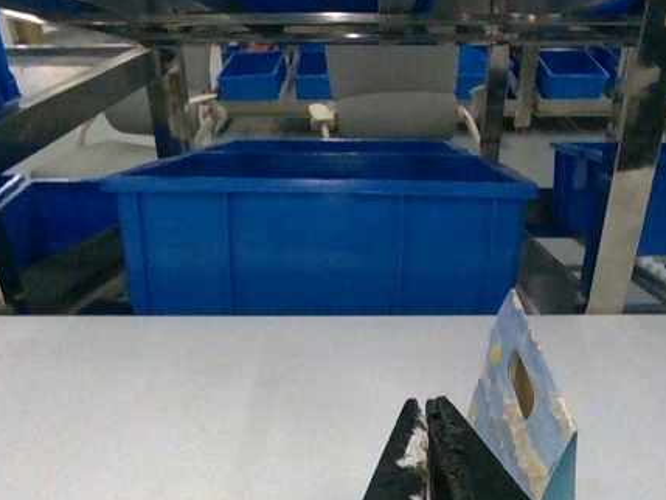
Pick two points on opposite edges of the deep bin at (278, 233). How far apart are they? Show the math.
Actual size ≈ 43.7 cm
Edges: (123, 233), (520, 233)
Size in pixels = 520 - 123 = 397 px
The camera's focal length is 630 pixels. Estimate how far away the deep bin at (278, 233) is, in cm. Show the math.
Depth = focal length · actual size / size in pixels = 630 · 43.7 / 397 = 69.3 cm
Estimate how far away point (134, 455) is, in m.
0.469
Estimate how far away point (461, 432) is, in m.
0.088
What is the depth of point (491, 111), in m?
1.199
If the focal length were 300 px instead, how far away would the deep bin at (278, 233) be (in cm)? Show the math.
Depth = focal length · actual size / size in pixels = 300 · 43.7 / 397 = 33.0 cm
